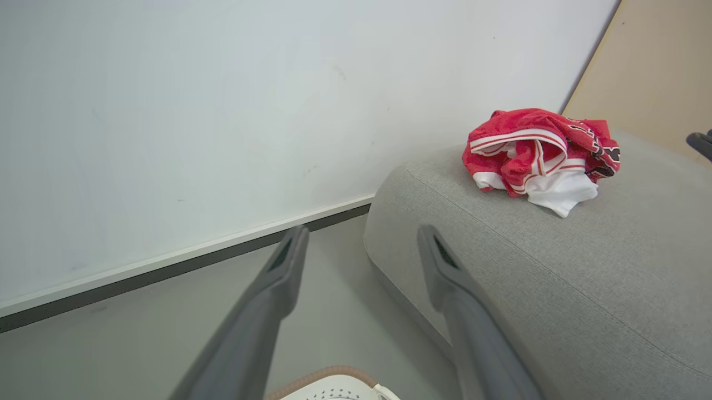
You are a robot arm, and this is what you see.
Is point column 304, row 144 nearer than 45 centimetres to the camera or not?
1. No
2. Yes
1.
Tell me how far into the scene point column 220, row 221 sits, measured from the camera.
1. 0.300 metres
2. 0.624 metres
2.
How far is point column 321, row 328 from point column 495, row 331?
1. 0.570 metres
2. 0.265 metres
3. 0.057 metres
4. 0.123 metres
1.
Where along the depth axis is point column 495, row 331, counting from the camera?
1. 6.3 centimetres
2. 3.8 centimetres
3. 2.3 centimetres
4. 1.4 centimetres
1.
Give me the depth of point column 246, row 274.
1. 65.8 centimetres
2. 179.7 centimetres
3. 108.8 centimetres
1.
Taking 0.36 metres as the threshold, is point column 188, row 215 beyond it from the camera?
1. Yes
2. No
1.
